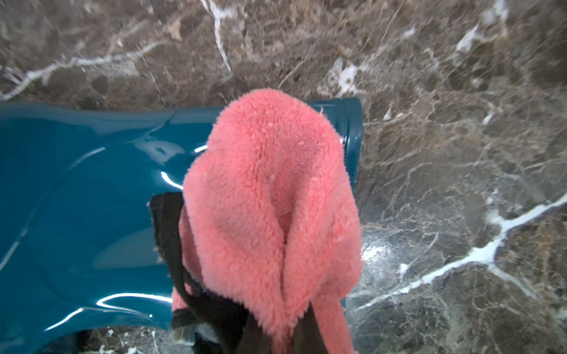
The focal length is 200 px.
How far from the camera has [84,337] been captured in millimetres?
188

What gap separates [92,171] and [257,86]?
13.9cm

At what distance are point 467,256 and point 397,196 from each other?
0.217ft

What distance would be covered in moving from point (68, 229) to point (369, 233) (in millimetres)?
230

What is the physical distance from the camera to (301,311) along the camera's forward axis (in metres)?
0.069

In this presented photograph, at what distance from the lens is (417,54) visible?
15.2 centimetres

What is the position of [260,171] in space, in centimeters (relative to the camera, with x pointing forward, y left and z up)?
(8.2, 0.9, 0.2)

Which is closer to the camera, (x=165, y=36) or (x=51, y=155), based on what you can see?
(x=51, y=155)

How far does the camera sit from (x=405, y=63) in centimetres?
15.3

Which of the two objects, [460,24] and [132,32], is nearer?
[460,24]

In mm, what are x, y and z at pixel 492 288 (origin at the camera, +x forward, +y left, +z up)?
(149, -158, -79)

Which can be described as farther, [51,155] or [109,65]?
[109,65]

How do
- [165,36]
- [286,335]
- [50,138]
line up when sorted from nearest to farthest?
[286,335] → [50,138] → [165,36]

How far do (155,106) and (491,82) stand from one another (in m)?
0.270

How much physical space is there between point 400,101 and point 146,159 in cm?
19.6

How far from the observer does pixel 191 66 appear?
0.172 metres

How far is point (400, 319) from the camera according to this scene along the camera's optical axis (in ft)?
0.513

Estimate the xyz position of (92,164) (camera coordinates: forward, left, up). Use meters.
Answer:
(0.147, 0.141, 0.008)

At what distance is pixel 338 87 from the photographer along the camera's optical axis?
159mm

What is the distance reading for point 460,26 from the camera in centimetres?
14.8

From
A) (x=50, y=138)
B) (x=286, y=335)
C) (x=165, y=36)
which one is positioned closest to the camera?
(x=286, y=335)

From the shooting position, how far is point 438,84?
0.494 feet

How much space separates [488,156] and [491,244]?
61mm
